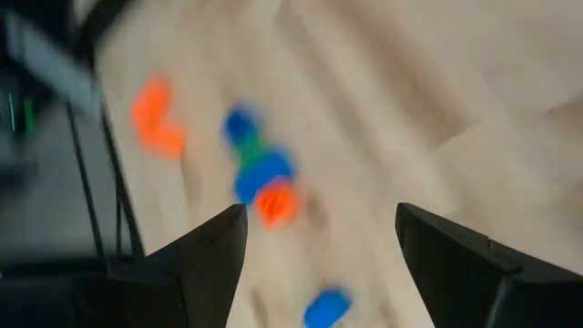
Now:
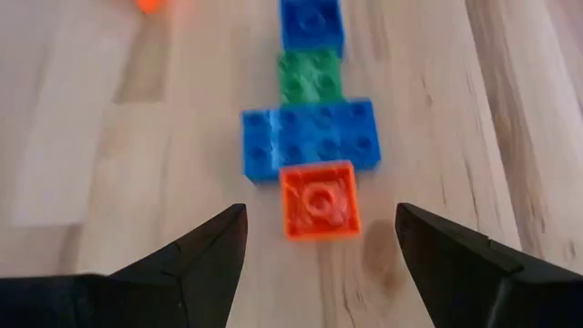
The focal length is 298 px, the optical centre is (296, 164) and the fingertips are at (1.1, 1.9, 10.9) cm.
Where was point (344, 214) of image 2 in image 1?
[293, 200]
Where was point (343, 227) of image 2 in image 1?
[295, 205]
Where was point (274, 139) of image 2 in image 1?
[245, 182]
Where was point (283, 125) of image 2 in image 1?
[246, 174]
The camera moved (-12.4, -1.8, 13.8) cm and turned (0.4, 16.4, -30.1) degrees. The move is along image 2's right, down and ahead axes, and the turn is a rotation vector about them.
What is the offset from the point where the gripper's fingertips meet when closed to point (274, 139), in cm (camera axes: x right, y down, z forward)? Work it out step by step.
Same point in image 1: (245, 182)
Lens distortion: small
With the camera's turn undone = (245, 182) rotated by (-0.4, -16.4, 30.1) degrees = (151, 132)
Disparity in x = 151 - 274 = -123 px
Pixels from centre = 151 - 296 = -145 px
Depth = (focal length × move right - pixels from centre × move ahead) / disparity = (298 × (-12.4) - (-145) × 13.8) / (-123) = (-3695.2 - (-2001)) / (-123) = -1694.2 / (-123) = 13.8 cm
Right of the camera = (x - centre x) × depth / focal length = (274 - 296) × 13.8 / 298 = -1.0 cm
Down from the camera = (y - centre y) × depth / focal length = (139 - 164) × 13.8 / 298 = -1.2 cm
Offset = (right, down, depth) - fingertips = (-1.0, -1.2, 13.8) - (1.1, 1.9, 10.9) = (-2.1, -3.1, 2.9) cm
Between the fingers? no
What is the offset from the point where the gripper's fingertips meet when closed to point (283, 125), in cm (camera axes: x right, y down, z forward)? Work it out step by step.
Same point in image 1: (246, 174)
Lens distortion: small
With the camera's turn undone = (246, 174) rotated by (-0.4, -16.4, 30.1) degrees = (157, 125)
Disparity in x = 157 - 283 = -126 px
Pixels from centre = 157 - 296 = -139 px
Depth = (focal length × move right - pixels from centre × move ahead) / disparity = (298 × (-12.4) - (-139) × 13.8) / (-126) = (-3695.2 - (-1918.2)) / (-126) = -1777 / (-126) = 14.1 cm
Right of the camera = (x - centre x) × depth / focal length = (283 - 296) × 14.1 / 298 = -0.6 cm
Down from the camera = (y - centre y) × depth / focal length = (125 - 164) × 14.1 / 298 = -1.8 cm
Offset = (right, down, depth) - fingertips = (-0.6, -1.8, 14.1) - (1.1, 1.9, 10.9) = (-1.7, -3.7, 3.2) cm
Between the fingers? no
